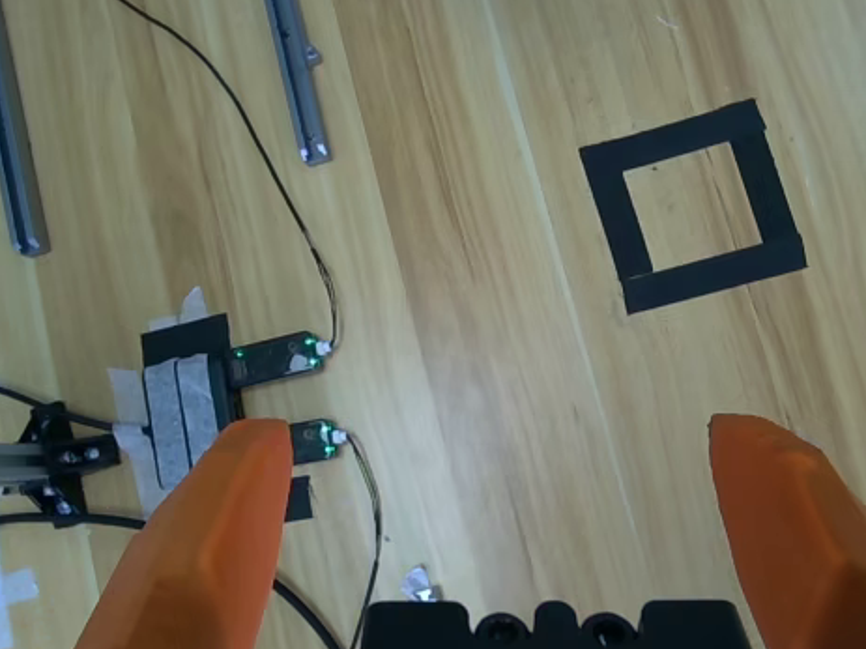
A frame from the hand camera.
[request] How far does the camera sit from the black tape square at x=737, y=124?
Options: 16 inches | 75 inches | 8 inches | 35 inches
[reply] 16 inches
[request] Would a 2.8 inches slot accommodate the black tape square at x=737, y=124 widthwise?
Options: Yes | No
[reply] No
